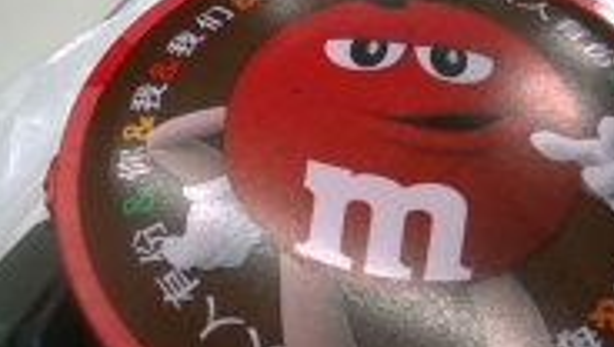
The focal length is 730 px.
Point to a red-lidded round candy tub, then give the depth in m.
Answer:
[392, 201], 0.072 m

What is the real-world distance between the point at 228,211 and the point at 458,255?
23mm

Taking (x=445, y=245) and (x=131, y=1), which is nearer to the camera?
(x=445, y=245)

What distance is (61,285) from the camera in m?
0.077

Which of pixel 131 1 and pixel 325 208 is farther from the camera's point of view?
pixel 131 1

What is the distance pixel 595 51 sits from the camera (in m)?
0.085

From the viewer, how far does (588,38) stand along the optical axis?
0.086 meters

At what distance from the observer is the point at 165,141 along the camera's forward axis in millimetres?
76

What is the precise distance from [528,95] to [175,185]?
0.040m

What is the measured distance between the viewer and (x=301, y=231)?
0.230 feet

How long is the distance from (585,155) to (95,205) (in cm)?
5.1

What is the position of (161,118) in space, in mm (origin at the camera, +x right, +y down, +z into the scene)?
(-15, -6, 78)

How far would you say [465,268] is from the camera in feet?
0.225

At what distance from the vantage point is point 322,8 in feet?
0.290

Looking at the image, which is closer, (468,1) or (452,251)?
(452,251)

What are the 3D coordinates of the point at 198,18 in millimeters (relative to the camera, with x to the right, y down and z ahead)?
(-13, -18, 87)

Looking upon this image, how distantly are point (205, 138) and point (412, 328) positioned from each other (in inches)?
1.15

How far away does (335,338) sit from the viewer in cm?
6.4
